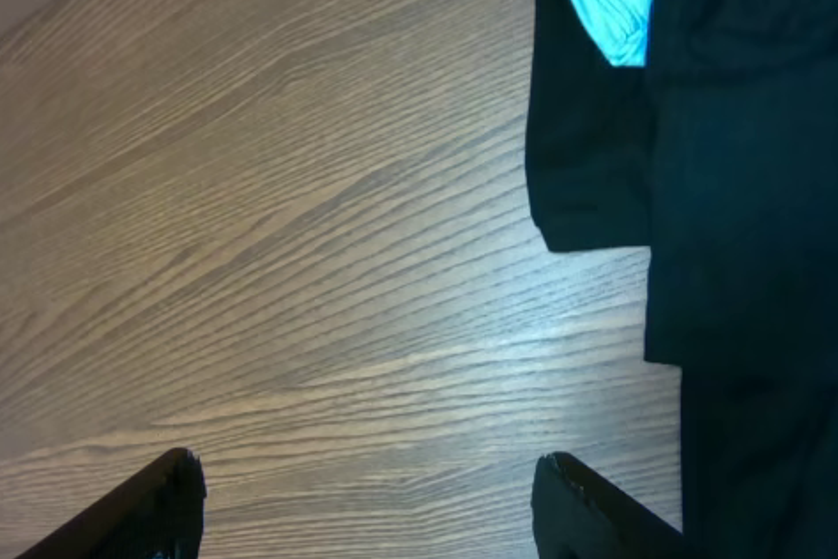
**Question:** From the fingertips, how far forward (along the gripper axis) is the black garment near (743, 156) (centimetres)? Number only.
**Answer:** 19.3

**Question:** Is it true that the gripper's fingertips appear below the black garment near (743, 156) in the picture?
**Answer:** yes

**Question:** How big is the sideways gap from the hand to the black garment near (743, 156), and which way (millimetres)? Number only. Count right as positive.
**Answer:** +175

